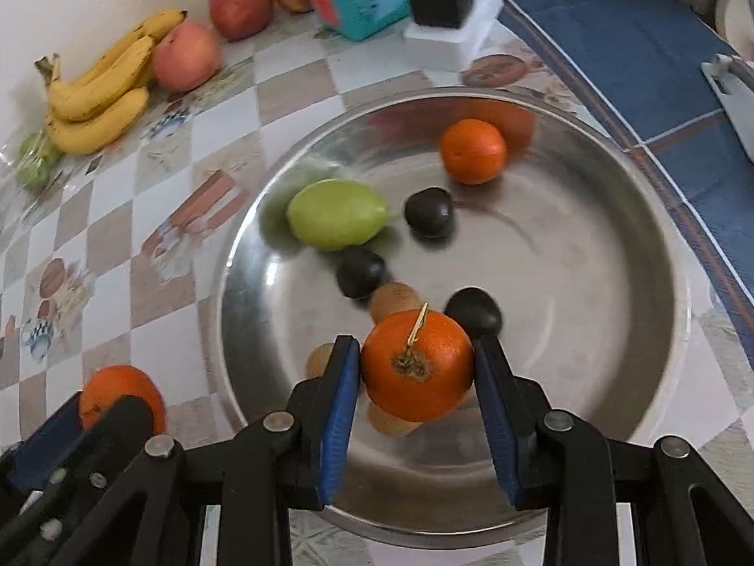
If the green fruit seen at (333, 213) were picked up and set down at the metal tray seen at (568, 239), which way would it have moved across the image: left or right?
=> right
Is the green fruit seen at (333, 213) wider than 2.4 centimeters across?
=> yes
